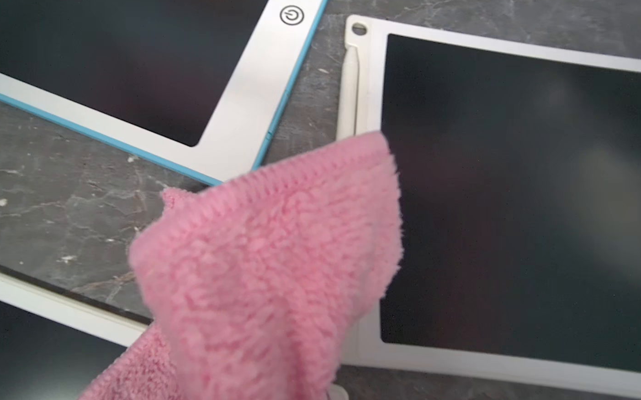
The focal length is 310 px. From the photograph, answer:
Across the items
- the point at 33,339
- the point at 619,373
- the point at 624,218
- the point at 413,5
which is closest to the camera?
the point at 33,339

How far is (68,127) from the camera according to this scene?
0.435ft

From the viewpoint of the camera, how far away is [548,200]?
0.506ft

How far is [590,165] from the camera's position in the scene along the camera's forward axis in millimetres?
163

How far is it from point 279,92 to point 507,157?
0.369 ft

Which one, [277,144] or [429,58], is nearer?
[277,144]

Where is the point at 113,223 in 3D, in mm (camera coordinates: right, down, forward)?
(-91, 10, 124)

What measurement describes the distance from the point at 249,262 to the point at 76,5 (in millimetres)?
182

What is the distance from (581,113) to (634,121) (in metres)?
0.026

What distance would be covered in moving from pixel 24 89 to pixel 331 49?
156 mm

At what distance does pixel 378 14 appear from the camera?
0.583ft

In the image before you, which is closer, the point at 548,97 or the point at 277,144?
the point at 277,144

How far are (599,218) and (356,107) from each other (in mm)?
118

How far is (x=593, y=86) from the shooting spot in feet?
0.588

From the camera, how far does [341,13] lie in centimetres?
17.5

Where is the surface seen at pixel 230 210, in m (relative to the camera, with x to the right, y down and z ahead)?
(-0.020, 0.002, 0.065)

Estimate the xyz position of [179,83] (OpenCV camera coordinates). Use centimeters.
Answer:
(-7.1, -5.4, 14.5)

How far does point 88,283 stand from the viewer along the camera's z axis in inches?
4.54

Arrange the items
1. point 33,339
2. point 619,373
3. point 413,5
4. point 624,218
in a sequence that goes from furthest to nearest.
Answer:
point 413,5
point 624,218
point 619,373
point 33,339

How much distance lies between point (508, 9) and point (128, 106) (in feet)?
0.704

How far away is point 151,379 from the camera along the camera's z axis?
8.9cm

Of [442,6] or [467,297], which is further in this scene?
[442,6]

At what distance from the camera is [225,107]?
5.68 inches
